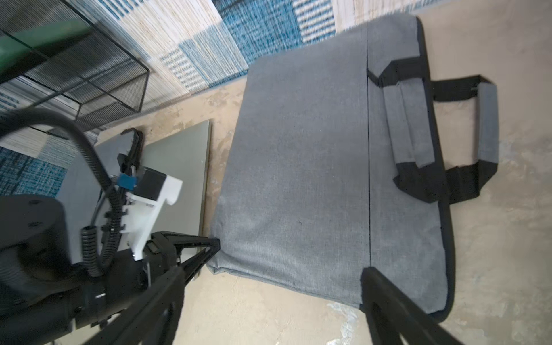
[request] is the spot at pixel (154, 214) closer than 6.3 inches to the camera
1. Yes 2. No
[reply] 2
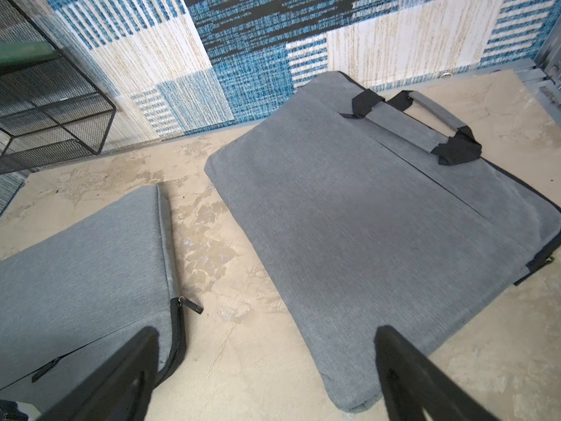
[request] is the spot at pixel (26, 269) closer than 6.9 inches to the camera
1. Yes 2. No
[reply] 2
